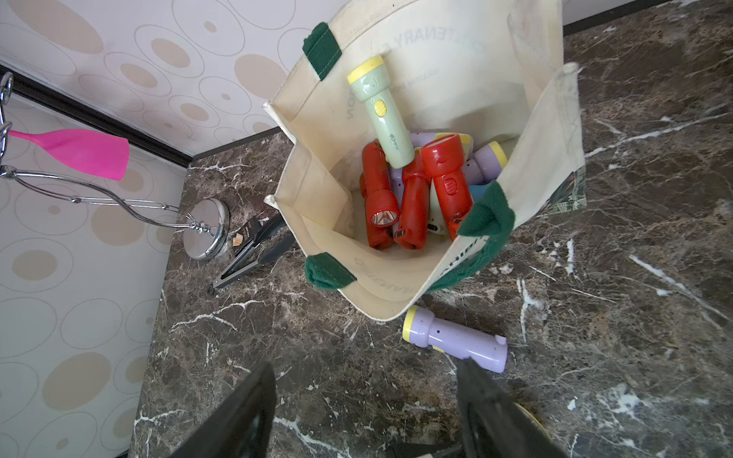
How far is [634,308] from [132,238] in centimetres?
98.6

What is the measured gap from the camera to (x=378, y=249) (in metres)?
0.373

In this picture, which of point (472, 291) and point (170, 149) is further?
point (170, 149)

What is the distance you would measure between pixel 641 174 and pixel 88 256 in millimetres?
1019

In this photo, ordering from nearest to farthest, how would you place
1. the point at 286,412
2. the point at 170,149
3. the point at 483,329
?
the point at 483,329
the point at 286,412
the point at 170,149

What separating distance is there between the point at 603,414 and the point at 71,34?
0.915 meters

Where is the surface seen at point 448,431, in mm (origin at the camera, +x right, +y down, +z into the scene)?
(104, 239, 327)

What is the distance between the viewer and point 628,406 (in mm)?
265

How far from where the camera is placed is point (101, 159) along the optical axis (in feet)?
1.601

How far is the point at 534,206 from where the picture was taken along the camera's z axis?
0.682ft

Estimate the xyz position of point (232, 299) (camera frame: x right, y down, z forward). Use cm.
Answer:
(-28.5, 13.9, 54.8)

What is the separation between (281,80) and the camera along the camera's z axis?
52.6 cm

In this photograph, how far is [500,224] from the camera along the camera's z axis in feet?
0.530

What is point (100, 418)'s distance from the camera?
590mm

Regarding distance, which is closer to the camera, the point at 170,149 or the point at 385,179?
the point at 385,179

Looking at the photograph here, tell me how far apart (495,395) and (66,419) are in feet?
2.908

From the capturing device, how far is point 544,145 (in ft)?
0.580

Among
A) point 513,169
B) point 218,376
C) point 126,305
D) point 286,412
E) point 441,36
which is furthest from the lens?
point 126,305

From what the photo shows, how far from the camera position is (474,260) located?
0.225 meters

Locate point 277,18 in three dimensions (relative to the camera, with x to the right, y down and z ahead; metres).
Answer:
(-0.142, -0.314, 0.410)

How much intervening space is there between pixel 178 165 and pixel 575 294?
3.236ft

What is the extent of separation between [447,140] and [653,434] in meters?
0.337

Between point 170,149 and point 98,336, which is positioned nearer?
point 98,336
